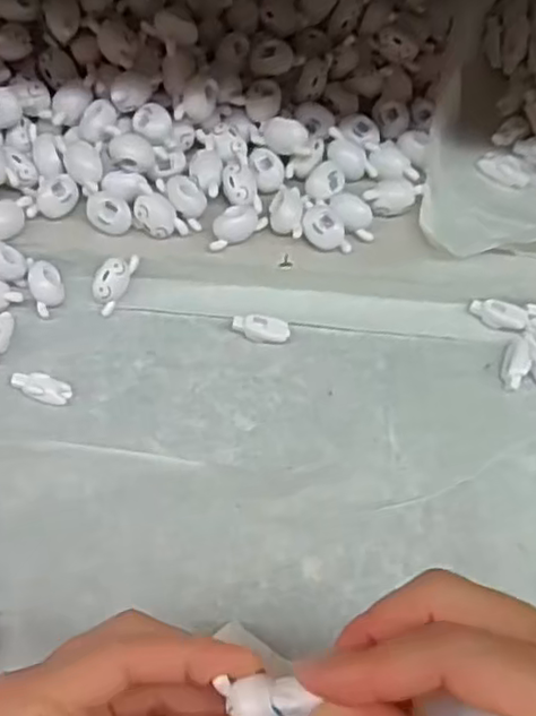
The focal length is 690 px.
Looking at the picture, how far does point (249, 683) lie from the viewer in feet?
0.65

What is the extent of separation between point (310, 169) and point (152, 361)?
0.449ft

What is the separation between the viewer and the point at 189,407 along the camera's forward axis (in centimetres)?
34.9

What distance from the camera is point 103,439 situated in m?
0.33

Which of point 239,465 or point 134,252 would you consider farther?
point 134,252

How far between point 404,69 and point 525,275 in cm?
13.9

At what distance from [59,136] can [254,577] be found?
25.5 cm

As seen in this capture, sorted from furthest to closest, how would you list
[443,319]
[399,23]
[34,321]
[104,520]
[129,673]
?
[399,23] > [443,319] > [34,321] > [104,520] > [129,673]

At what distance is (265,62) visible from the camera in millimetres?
414

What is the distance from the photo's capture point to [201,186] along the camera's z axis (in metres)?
0.38

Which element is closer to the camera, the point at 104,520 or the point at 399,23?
the point at 104,520

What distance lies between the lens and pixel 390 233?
39.8cm

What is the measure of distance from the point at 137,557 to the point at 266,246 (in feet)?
0.58

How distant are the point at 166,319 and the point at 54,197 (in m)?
0.09

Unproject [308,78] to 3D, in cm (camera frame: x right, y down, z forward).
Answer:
(1.9, -15.1, 41.9)

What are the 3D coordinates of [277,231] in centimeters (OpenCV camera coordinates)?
(0.3, -6.4, 38.3)

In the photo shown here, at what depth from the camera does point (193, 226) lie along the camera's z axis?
1.247ft

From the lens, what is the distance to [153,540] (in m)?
0.31

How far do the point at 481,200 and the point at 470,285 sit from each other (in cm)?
4.7

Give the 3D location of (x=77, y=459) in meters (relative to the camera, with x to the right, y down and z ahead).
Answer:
(-0.092, 0.049, 0.323)

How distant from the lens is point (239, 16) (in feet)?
1.42

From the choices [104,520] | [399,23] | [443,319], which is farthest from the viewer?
[399,23]

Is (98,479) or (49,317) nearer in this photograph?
(98,479)
